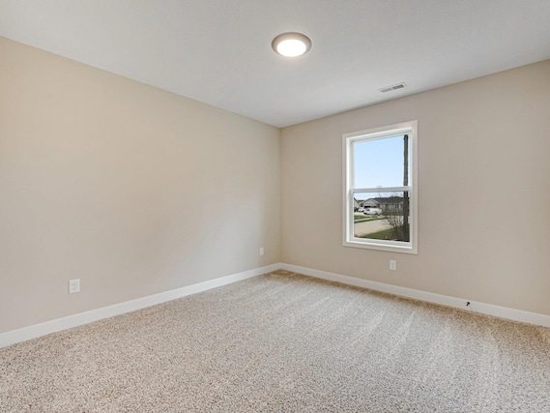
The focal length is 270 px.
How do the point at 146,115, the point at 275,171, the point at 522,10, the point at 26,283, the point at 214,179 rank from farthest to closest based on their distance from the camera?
the point at 275,171 > the point at 214,179 > the point at 146,115 > the point at 26,283 > the point at 522,10

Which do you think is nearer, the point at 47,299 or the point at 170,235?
the point at 47,299

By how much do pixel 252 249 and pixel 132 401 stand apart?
2747 millimetres

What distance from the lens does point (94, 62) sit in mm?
2651

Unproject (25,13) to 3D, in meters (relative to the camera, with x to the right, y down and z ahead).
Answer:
(-1.76, -1.37, 2.00)

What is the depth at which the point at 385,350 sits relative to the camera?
211 centimetres

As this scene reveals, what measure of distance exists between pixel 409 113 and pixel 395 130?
0.24 m

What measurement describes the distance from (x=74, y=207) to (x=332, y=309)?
2.76m

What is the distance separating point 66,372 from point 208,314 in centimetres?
119

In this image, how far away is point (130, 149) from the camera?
9.84 ft

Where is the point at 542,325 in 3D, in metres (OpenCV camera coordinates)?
(2.48, 1.10, 2.41)

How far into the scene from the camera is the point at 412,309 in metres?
2.89

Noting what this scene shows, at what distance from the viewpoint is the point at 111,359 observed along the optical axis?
2.07m

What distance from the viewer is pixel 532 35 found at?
2059 mm

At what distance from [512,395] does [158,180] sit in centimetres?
353

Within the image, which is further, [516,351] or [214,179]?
[214,179]

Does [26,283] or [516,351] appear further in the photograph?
[26,283]

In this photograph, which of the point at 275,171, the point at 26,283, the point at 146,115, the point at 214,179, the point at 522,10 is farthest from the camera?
the point at 275,171

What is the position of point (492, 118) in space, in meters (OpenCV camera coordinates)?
(2.21, -0.89, 2.67)

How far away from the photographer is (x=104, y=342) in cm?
232

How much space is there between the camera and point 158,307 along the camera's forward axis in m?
3.09

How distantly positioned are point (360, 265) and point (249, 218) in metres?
1.77

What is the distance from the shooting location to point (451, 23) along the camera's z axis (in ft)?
6.45
